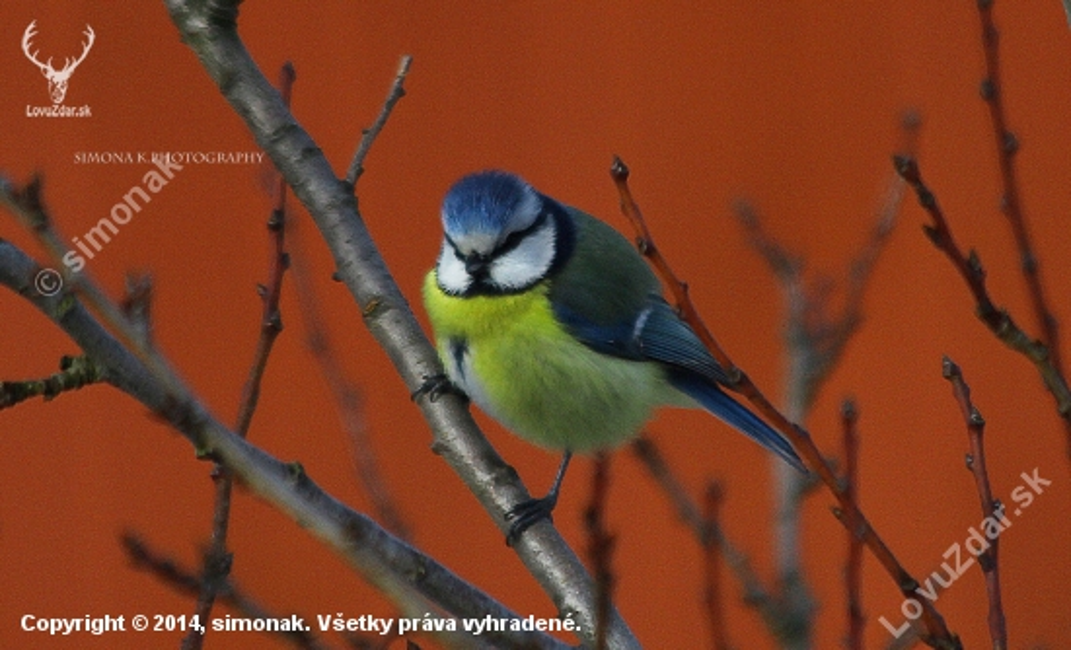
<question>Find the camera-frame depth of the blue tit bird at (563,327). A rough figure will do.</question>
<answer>Approximately 45 centimetres</answer>
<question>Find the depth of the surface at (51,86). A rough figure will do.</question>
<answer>Approximately 56 centimetres</answer>
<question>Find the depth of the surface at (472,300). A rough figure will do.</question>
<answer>Approximately 45 centimetres</answer>
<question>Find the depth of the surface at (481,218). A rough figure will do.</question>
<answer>Approximately 43 centimetres</answer>
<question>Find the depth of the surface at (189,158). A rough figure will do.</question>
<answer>Approximately 56 centimetres</answer>
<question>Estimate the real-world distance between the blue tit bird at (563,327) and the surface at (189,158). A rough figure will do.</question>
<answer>Approximately 16 centimetres</answer>
